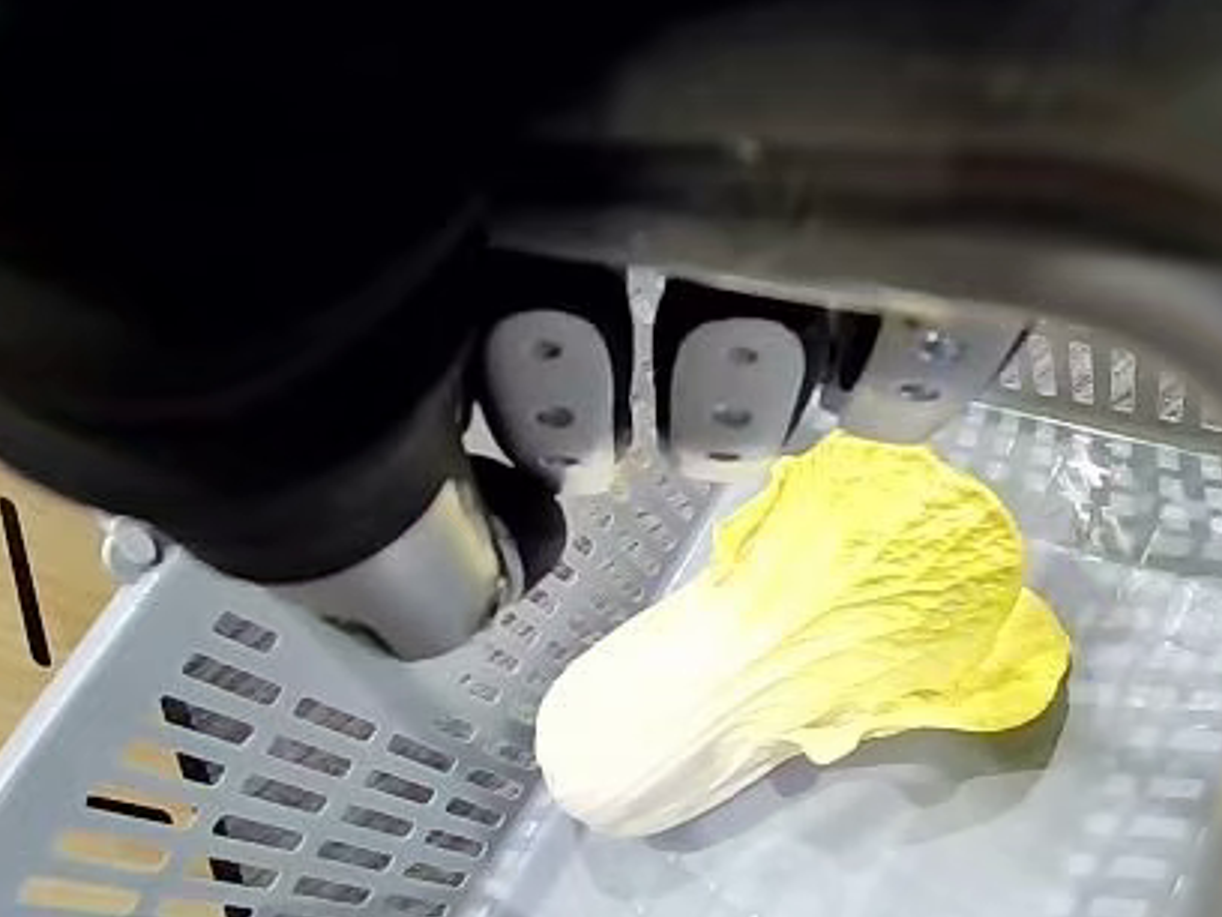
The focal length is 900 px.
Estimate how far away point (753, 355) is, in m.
0.092
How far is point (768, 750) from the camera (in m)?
0.307
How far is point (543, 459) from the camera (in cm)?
10.3
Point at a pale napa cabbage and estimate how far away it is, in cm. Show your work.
Pixel: (861, 609)
Endpoints: (552, 690), (1023, 551)
Apparent size = √((1023 - 552)² + (690 - 551)²) = 491 px
Actual size ≈ 15.8 cm
Distance from the camera = focal length × actual size / apparent size = 900 × 15.8 / 491 = 29.0 cm
